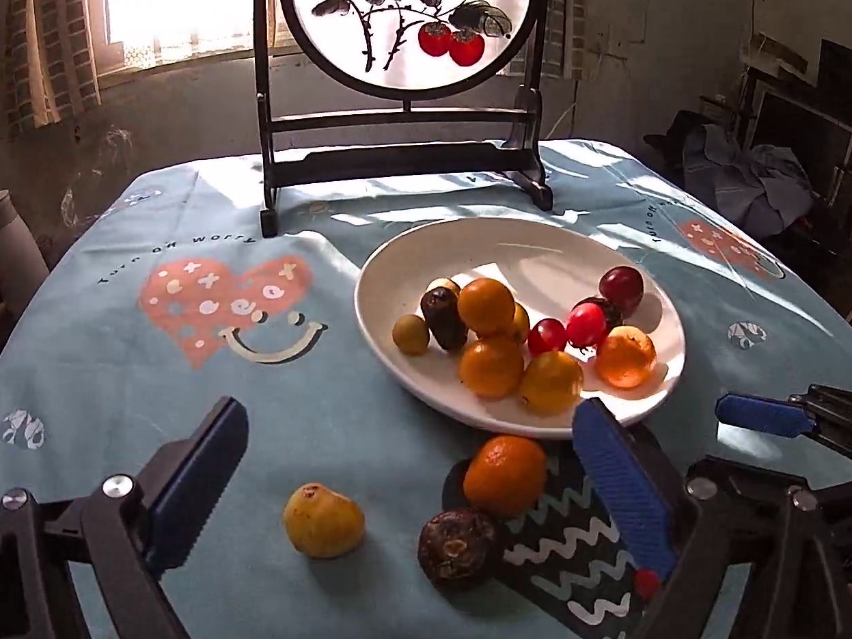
Prompt: Judging by the photo, is the white plate @ (551, 266) more to the left or more to the right than the yellow fruit @ (323, 522)?
A) right B) left
Response: A

Prompt: The smaller orange fruit @ (490, 368) stays put; if you carried the yellow fruit @ (323, 522) there, would you move it right or left across the image?
A) left B) right
Response: B

Prompt: What horizontal direction, left or right, takes the dark wrinkled fruit @ (460, 540) to the yellow fruit @ (323, 522) in this picture?
A) right B) left
Response: B

Prompt: Image-space vertical direction needed to move the white plate @ (551, 266) onto the yellow fruit @ (323, 522): up or down?
A) up B) down
Response: B

Prompt: If the smaller orange fruit @ (490, 368) stays put, does the white plate @ (551, 266) need a nudge closer to the camera or farther from the camera to meet it?
A) farther B) closer
Response: B

Prompt: Which way in the image, up or down, should the robot move the smaller orange fruit @ (490, 368) to put it at the dark wrinkled fruit @ (460, 540)?
A) down B) up
Response: A

